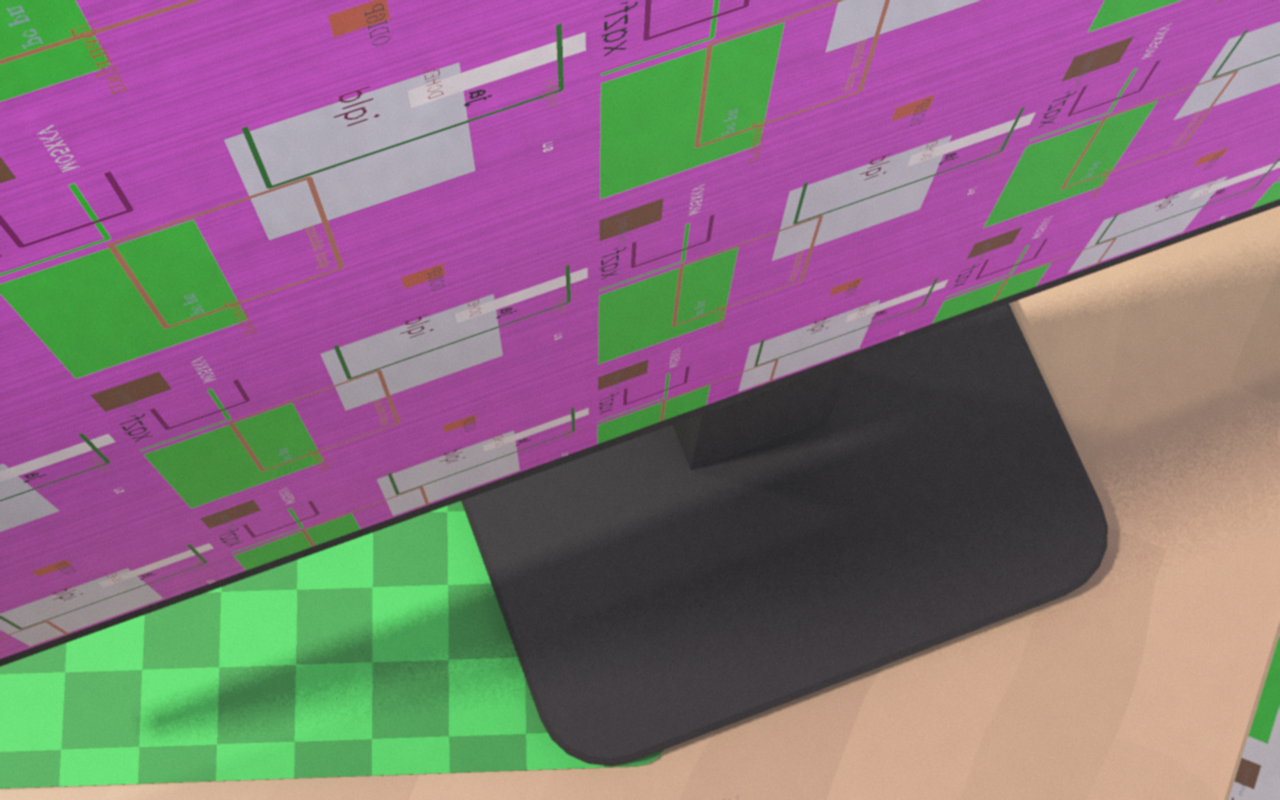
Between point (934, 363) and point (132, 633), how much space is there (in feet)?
1.018

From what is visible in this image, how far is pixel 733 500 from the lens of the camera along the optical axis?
68.0cm

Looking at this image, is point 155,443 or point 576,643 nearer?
point 155,443

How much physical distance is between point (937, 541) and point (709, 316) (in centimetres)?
22.9

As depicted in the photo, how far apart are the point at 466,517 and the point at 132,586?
0.611 feet

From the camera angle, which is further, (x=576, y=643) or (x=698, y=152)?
(x=576, y=643)

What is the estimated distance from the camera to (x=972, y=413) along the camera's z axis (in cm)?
69.2

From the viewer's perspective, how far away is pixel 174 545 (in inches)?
19.49

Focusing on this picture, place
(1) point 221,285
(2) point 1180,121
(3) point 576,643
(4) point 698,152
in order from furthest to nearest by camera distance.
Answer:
1. (3) point 576,643
2. (2) point 1180,121
3. (4) point 698,152
4. (1) point 221,285

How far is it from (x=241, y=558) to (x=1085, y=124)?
26.1cm

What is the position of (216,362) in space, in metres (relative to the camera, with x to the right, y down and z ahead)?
(-0.088, -0.008, 0.385)

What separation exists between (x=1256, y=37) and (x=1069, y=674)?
0.305 meters

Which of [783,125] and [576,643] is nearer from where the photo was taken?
[783,125]

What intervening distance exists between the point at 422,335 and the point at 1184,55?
0.186m

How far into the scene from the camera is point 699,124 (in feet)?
1.188

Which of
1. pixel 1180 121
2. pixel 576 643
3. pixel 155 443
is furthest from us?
pixel 576 643

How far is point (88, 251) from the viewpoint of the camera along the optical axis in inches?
12.45

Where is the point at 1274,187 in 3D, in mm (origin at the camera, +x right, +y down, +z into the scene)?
(195, -65, 572)

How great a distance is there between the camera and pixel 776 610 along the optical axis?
0.669 m

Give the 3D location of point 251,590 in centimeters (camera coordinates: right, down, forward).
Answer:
(-14.1, 6.9, 67.7)

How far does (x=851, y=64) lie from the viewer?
1.188 feet

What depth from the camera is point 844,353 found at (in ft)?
1.860

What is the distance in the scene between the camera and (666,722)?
0.657 meters
